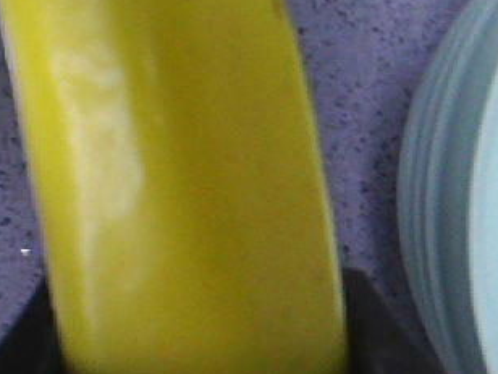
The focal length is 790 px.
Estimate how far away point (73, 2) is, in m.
0.08
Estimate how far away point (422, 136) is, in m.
0.21
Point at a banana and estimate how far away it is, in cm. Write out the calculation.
Position in the image: (167, 112)
Opposite edges: (25, 144), (298, 54)
Span in the image = √((298 − 25)² + (144 − 54)²) = 287 px
Actual span ≈ 3.0 cm
Distance = focal length × actual span / span in the image = 790 × 3.0 / 287 = 8.3 cm
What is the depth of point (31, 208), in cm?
24.4
